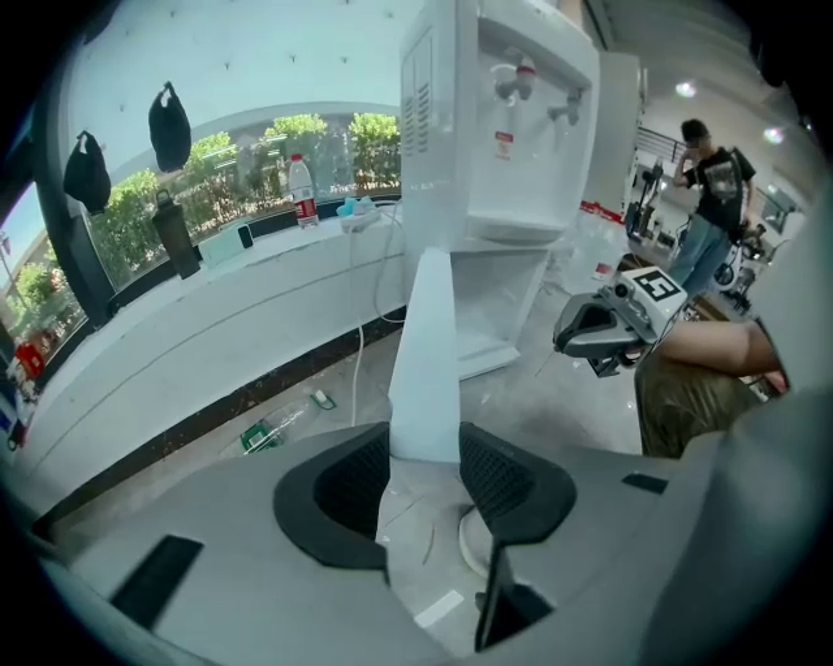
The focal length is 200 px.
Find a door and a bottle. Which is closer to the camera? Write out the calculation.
Door: pixel (426, 353), depth ~ 12.7 cm
Bottle: pixel (301, 191), depth ~ 44.6 cm
Depths: 12.7 < 44.6
Closer: door
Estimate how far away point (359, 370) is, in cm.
60.2
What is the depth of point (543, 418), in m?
0.477
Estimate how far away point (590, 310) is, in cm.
20.9
